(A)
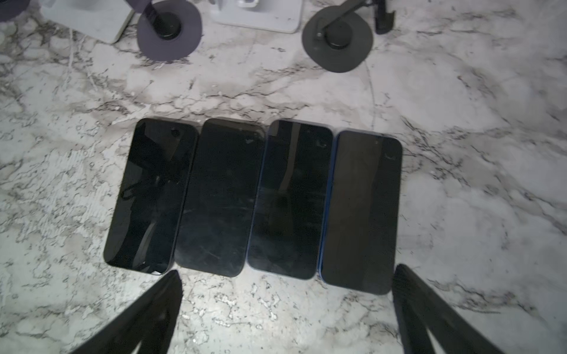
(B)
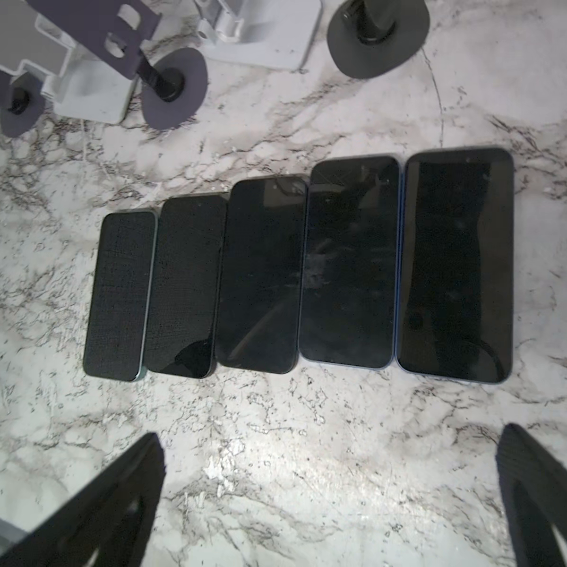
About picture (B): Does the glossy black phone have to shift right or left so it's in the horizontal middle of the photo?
Left
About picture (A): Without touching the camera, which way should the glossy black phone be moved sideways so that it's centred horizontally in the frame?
Right
